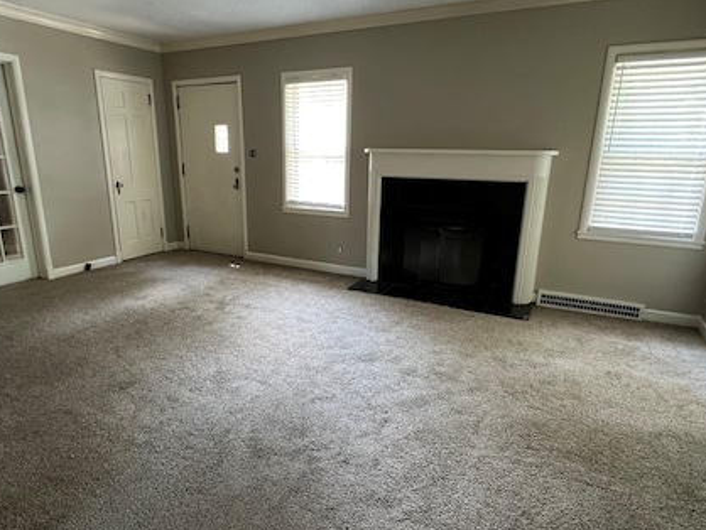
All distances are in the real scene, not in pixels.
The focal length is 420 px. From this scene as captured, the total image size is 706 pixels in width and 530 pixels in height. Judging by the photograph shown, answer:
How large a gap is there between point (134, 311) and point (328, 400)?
2.17 meters

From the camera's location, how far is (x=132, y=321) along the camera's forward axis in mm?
3363

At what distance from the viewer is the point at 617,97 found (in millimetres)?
3435

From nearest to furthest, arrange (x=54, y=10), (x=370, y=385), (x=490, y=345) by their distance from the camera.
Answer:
(x=370, y=385), (x=490, y=345), (x=54, y=10)

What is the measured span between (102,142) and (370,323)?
3.75 meters

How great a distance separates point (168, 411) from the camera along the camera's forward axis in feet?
7.34

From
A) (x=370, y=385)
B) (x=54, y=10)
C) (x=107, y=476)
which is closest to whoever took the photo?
(x=107, y=476)

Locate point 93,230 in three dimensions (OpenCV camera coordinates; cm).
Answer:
(-301, -40, 473)

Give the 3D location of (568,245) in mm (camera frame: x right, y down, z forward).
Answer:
(1905, -172, 3781)

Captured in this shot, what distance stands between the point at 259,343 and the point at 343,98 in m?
2.74

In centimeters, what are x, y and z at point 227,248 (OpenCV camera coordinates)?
(-170, -21, 554)

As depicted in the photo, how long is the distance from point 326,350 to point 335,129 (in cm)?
257

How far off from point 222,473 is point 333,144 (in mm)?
3551

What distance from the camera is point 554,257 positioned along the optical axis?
3.85 m

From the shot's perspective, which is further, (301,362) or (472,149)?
(472,149)

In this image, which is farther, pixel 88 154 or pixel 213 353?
pixel 88 154

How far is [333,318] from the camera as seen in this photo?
355 cm

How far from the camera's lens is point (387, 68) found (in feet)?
13.5

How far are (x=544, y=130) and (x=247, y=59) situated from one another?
3268 mm

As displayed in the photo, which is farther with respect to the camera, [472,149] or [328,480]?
[472,149]

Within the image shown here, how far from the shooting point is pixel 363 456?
195cm

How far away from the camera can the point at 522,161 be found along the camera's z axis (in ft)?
11.9

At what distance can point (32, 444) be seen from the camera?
76.6 inches
